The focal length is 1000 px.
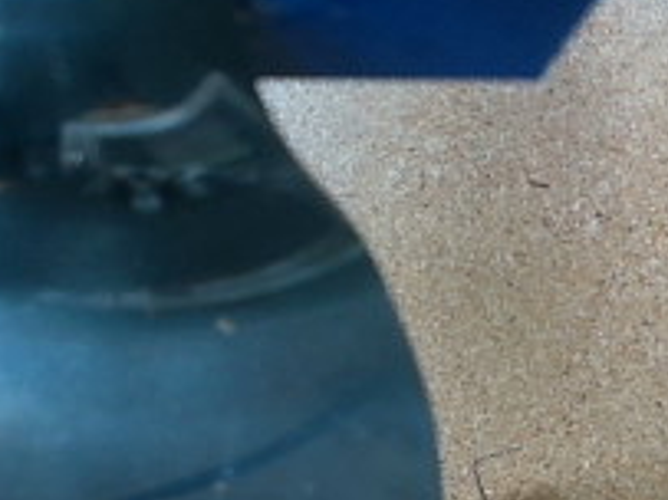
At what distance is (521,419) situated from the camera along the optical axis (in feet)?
0.960

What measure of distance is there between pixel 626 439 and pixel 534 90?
10.5cm

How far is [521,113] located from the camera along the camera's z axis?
273 millimetres

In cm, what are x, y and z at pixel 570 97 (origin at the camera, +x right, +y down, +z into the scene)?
(6.4, -4.1, 27.1)

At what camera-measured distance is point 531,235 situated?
11.02 inches

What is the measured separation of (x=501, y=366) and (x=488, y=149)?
63 millimetres

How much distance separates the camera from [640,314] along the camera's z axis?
28.3 cm

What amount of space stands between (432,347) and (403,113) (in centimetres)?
6.8

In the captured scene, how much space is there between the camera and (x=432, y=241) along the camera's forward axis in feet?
0.926

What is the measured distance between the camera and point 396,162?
0.912ft

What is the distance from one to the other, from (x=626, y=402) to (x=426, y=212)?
8.1 centimetres

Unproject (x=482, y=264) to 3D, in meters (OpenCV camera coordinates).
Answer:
(0.042, 0.004, 0.283)

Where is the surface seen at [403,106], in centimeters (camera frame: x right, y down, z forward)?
(1.9, -3.9, 27.4)

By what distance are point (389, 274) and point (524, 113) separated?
0.191ft

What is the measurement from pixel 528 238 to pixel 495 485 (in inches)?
2.97

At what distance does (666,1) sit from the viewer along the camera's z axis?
0.864ft

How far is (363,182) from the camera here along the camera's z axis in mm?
280

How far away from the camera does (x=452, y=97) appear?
0.273 metres
